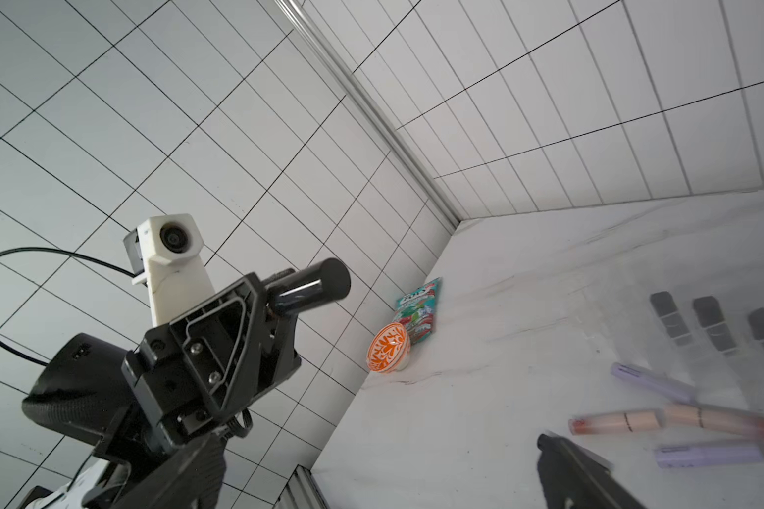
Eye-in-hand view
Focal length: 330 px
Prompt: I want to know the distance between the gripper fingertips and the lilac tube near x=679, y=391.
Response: 44.7cm

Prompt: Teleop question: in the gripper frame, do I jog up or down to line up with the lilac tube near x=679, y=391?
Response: down

